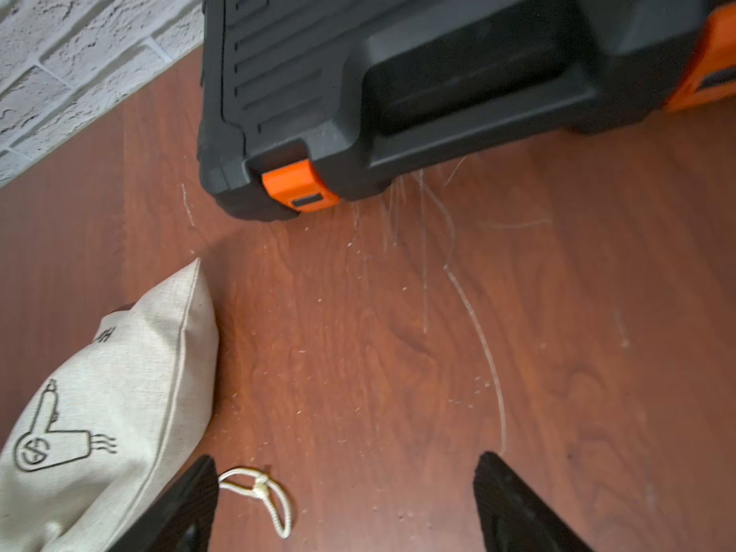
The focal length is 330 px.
L/R offset to the bag at (x=98, y=431) from the tips?
Answer:
left by 18.7 cm
how far left right up down to get on the shut black tool case at (x=402, y=76)
Answer:
right by 2.9 cm, up by 10.5 cm
How far does the hand have to reach forward to get level with the bag at (x=98, y=431)?
Answer:
approx. 10.8 cm
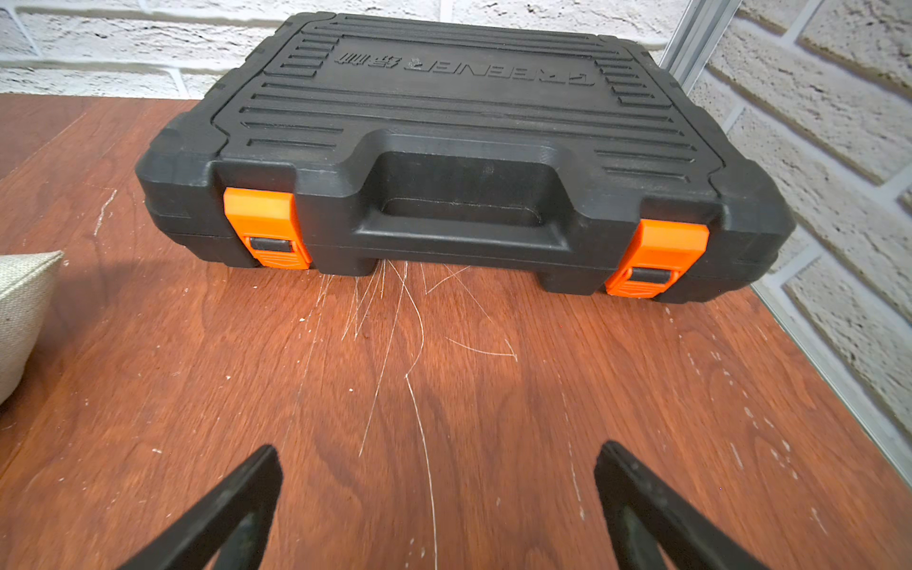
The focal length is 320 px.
How far does the hand have to reach forward to get level with the black case at (x=444, y=123)?
Answer:
approx. 15.2 cm
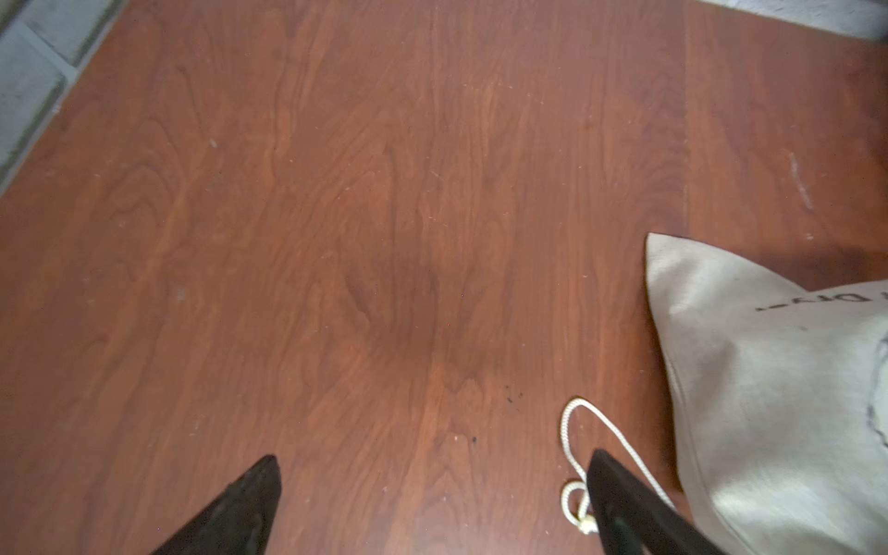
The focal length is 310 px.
How far does the hand have to reach forward to get level with the bag at (x=779, y=409)?
Answer:
approx. 5.6 cm
